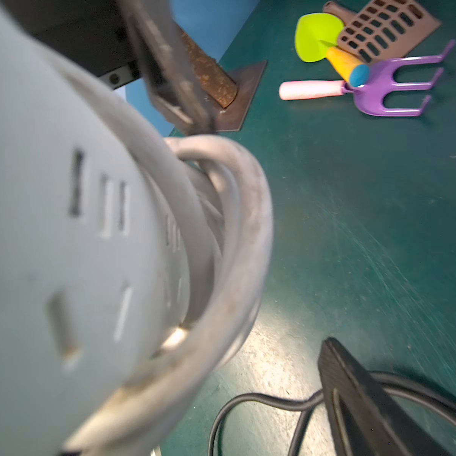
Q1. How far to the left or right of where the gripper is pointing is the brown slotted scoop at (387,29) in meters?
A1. 0.208 to the right

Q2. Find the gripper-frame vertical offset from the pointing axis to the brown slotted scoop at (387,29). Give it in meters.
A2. 0.139 up

